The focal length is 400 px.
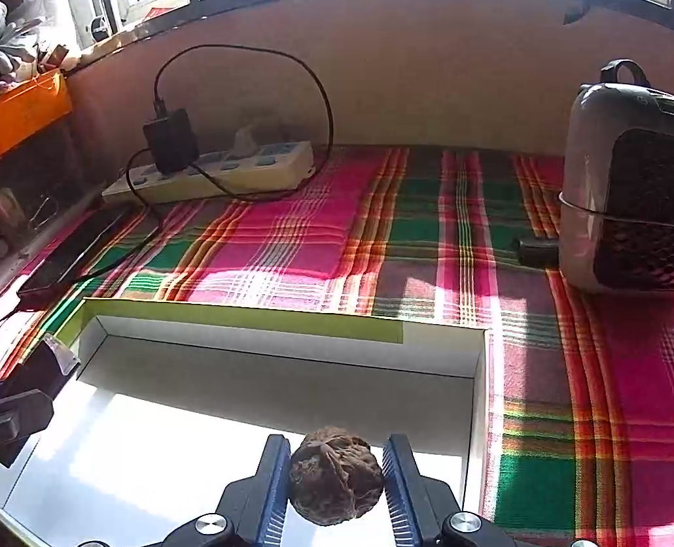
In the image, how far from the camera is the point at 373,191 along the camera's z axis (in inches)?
14.26

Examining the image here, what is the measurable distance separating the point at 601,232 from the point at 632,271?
0.119 feet

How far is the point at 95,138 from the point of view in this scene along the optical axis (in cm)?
53.0

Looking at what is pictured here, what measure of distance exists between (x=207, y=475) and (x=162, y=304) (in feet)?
0.33

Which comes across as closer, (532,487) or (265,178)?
(532,487)

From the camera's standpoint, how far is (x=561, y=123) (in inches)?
15.05

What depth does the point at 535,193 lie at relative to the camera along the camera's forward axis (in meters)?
0.34

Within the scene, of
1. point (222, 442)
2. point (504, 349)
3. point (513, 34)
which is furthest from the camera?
point (513, 34)

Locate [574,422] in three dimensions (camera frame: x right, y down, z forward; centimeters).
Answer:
(11.4, 6.6, 15.7)

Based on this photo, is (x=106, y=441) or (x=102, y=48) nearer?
(x=106, y=441)

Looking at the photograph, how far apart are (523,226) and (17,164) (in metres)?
0.61

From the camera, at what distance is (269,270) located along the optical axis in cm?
28.0

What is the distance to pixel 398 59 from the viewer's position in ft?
1.30

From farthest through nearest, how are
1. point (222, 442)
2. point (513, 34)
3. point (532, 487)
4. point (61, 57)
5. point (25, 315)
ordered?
point (61, 57), point (513, 34), point (25, 315), point (222, 442), point (532, 487)

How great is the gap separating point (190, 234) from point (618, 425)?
347 millimetres

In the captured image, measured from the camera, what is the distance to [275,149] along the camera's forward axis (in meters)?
0.42

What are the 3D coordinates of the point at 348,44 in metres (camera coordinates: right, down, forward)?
(0.013, -0.260, 0.398)

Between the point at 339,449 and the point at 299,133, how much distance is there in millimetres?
440

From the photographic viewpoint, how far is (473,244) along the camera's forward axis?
27.9 centimetres

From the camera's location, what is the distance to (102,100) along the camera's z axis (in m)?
0.49

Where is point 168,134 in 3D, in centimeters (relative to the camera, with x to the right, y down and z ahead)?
(-18.2, -16.1, 40.0)

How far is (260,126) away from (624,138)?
1.373 feet
